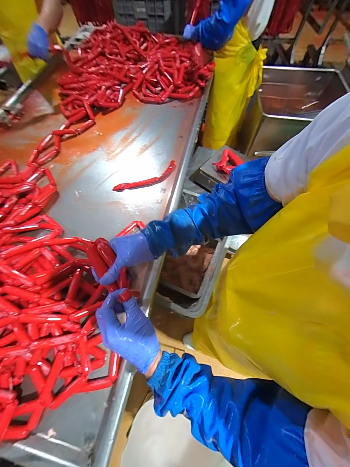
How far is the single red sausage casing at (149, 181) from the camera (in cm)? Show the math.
Opposite edges: (113, 191), (175, 163)
Physical span ≈ 30.2 cm
Span in the image = √((175 − 113)² + (191 − 163)²) = 68 px
Focal length ≈ 180 px
Distance = focal length × physical span ÷ span in the image = 180 × 30.2 ÷ 68 = 79.9 cm
